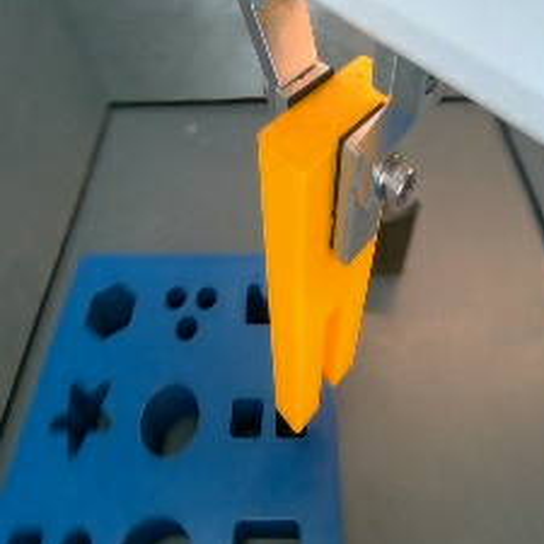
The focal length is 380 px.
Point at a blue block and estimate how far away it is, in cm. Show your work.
Pixel: (143, 346)
Opposite edges: (25, 426), (334, 426)
Size in the image = 334 − 25 = 309 px
Real size ≈ 22.6 cm
Depth = focal length × real size / size in the image = 380 × 22.6 / 309 = 27.8 cm
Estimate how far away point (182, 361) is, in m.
0.298
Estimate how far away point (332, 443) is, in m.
0.269
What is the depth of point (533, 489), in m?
0.302
